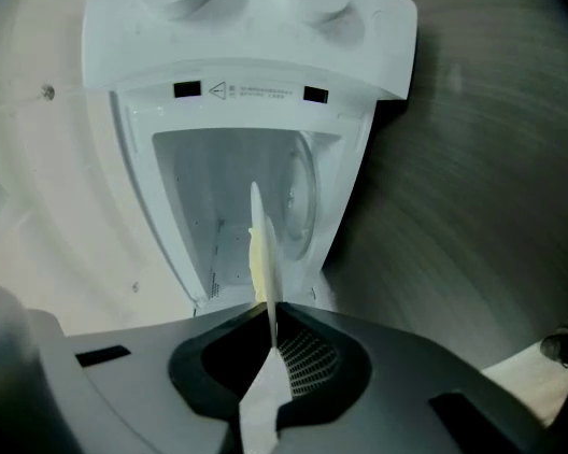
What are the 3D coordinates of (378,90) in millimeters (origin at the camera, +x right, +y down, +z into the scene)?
(87, -124, 111)

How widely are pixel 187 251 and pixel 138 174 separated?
0.113 metres

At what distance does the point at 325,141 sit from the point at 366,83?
79 millimetres

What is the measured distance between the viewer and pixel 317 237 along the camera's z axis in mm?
234

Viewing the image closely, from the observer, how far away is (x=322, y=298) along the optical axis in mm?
308

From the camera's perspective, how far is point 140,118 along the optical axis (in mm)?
86

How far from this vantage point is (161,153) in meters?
0.120

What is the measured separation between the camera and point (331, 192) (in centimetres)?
18.9

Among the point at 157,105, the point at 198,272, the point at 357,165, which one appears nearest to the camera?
the point at 157,105

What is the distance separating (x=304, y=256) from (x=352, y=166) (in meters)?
0.166

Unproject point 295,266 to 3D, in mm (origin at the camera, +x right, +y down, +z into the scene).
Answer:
(23, 79, 320)

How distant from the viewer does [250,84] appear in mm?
97

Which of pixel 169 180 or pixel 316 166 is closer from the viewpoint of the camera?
pixel 169 180

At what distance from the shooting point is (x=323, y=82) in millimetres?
104

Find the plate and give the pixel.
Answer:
[260,247]

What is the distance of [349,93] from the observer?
114mm

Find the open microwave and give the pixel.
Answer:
(244, 26)

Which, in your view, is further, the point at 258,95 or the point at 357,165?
the point at 357,165

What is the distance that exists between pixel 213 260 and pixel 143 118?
1.013 feet
